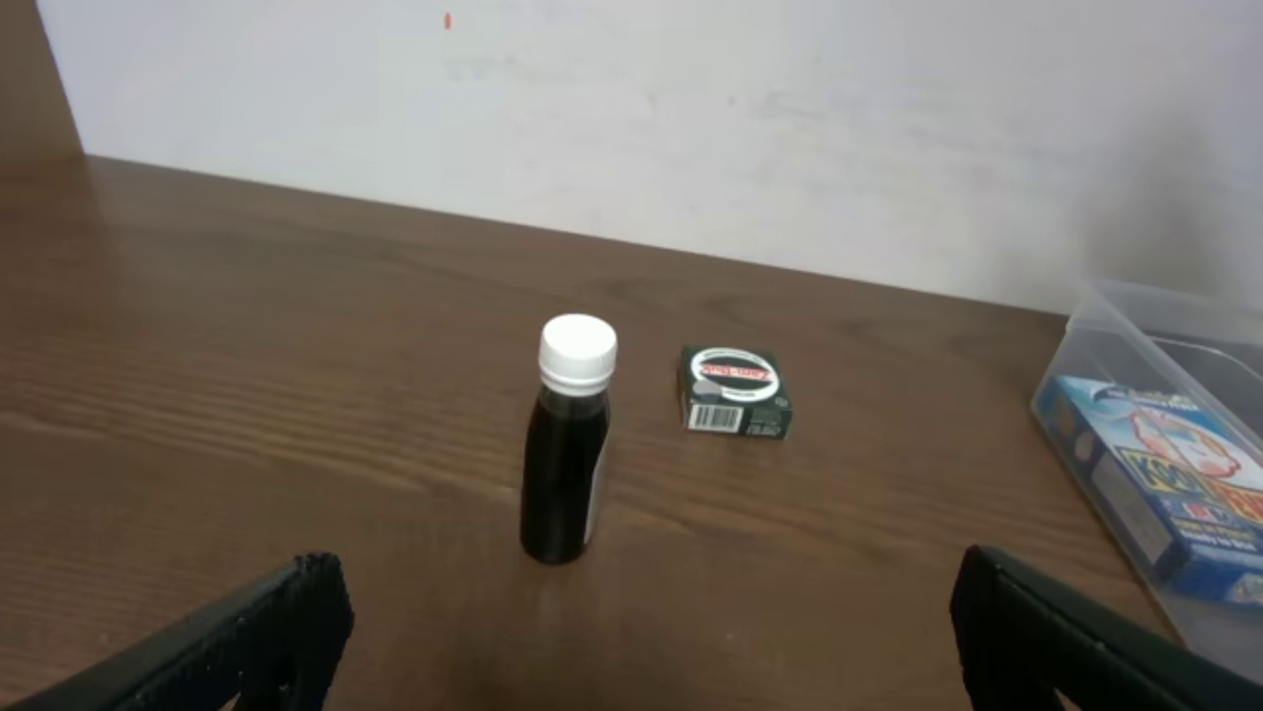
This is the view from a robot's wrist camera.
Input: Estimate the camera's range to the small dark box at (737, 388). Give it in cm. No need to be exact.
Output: Approximately 39 centimeters
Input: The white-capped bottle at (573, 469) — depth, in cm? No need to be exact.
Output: Approximately 26 centimeters
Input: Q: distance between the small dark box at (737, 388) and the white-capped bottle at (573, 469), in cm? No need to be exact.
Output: Approximately 15 centimeters
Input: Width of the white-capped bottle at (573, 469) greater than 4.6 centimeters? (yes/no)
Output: No
